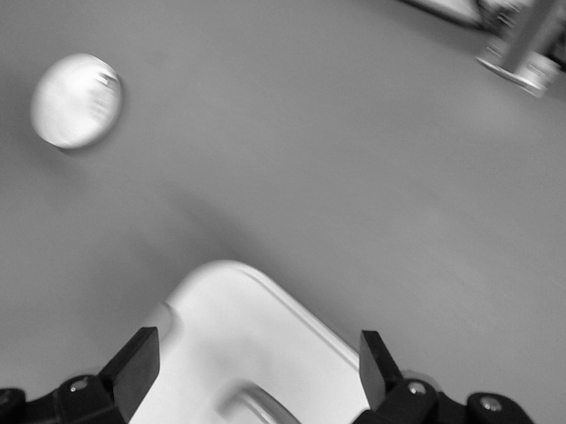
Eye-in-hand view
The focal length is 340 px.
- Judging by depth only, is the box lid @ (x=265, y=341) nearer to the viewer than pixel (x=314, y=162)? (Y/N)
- Y.
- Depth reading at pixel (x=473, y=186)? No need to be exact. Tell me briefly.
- The picture puts pixel (x=473, y=186) at a depth of 437mm.
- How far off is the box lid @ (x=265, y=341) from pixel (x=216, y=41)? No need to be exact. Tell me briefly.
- Pixel (x=216, y=41) and the box lid @ (x=265, y=341) are 518mm apart.
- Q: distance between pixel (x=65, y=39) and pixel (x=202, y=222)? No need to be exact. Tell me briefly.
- Straight-line distance, pixel (x=65, y=39) to pixel (x=202, y=222): 530mm.
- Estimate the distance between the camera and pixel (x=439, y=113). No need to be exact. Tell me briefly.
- From the lens, pixel (x=439, y=113) is about 465mm away.
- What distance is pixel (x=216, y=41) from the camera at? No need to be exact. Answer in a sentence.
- Seen from the camera, pixel (x=216, y=41) lies at a depth of 598mm.
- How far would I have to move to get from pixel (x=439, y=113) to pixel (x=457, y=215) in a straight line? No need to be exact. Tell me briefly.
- As the crow flies, pixel (x=439, y=113) to pixel (x=457, y=215) is 143mm.
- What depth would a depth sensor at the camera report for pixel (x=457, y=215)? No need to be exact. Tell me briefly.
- The camera is separated from pixel (x=457, y=215) by 436mm.
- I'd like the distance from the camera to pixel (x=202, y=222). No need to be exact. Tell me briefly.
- The estimated depth of pixel (x=202, y=222) from the camera is 527mm.
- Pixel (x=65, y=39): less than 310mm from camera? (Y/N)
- N.
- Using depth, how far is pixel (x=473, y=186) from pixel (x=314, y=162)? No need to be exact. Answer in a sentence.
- The direct distance between pixel (x=473, y=186) and pixel (x=314, y=162) works out to 213mm.
